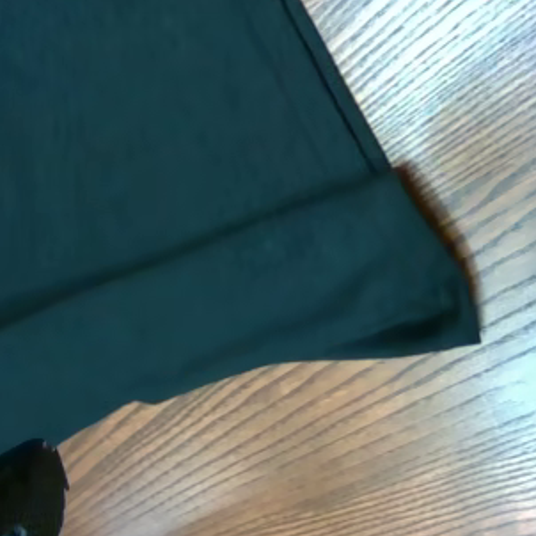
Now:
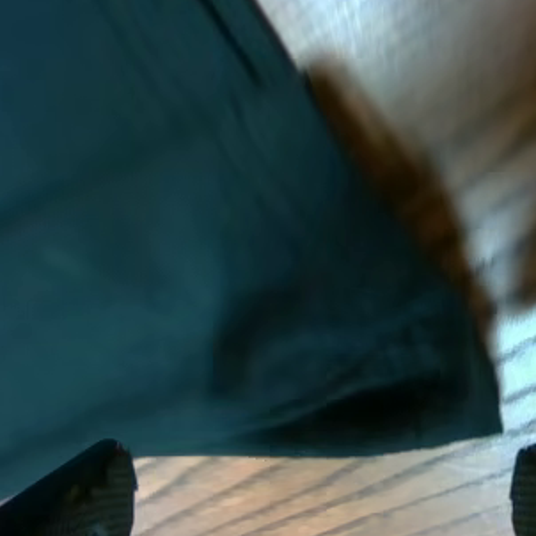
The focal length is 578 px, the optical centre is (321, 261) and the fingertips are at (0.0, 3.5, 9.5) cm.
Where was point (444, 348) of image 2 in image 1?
[451, 294]
